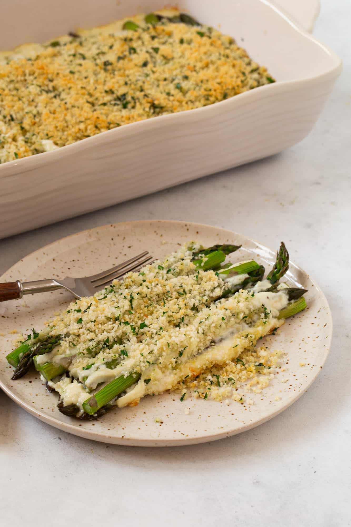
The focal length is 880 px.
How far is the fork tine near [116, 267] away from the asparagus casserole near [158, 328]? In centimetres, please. 8 centimetres
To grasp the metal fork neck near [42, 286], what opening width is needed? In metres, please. 0.01 metres
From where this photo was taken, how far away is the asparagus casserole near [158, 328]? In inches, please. 23 inches
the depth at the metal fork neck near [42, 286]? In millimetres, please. 618 millimetres
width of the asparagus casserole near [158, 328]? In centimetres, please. 9 centimetres
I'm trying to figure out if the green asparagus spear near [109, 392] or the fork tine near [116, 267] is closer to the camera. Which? the green asparagus spear
